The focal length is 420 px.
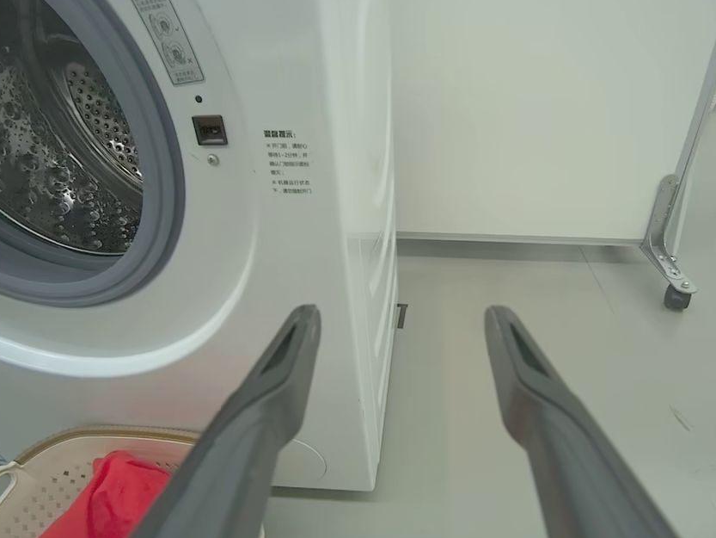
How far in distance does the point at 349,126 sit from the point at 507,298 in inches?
27.28

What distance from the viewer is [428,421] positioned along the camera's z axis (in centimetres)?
65.2

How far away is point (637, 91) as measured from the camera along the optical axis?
828mm

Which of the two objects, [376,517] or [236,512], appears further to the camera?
[376,517]

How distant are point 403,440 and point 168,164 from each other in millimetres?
494

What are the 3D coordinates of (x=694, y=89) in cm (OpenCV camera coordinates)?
(66.3, -35.6, 80.5)

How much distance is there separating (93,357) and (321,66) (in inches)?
15.66

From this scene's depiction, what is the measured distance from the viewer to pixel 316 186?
32.4 centimetres

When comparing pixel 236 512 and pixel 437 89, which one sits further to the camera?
pixel 437 89

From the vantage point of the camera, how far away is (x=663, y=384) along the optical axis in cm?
67.2

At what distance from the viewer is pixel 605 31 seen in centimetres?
79.4

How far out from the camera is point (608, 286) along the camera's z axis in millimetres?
934

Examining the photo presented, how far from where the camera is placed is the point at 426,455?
0.60m

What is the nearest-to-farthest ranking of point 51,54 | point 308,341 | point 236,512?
1. point 236,512
2. point 308,341
3. point 51,54

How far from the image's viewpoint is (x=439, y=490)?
1.798ft

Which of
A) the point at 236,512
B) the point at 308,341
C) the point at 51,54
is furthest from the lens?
the point at 51,54

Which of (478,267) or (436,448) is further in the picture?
(478,267)

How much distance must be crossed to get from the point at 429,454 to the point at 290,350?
58.1cm

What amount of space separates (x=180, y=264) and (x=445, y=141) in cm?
71.2

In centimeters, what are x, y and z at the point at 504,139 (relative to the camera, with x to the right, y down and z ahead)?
(31.6, -28.0, 92.2)

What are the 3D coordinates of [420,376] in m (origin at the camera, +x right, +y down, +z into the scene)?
(0.112, 0.194, 0.740)

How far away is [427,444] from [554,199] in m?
0.65

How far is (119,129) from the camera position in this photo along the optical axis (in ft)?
2.45
